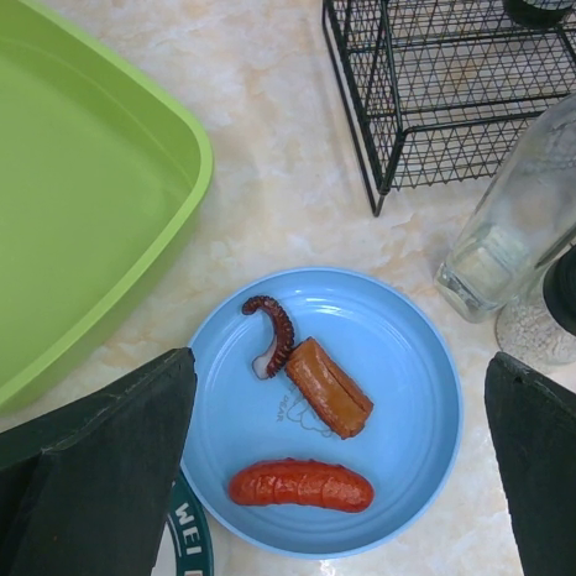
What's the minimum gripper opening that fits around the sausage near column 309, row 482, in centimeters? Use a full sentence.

The width of the sausage near column 309, row 482 is 2.7 centimeters.

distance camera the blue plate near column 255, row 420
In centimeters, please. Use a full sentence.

In camera coordinates, the blue plate near column 255, row 420 has a depth of 37.9 centimeters.

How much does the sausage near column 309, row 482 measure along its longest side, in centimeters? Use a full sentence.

From one end to the other, the sausage near column 309, row 482 is roughly 9.1 centimeters.

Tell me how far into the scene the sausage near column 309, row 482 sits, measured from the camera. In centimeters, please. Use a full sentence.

The distance from the camera to the sausage near column 309, row 482 is 34.4 centimeters.

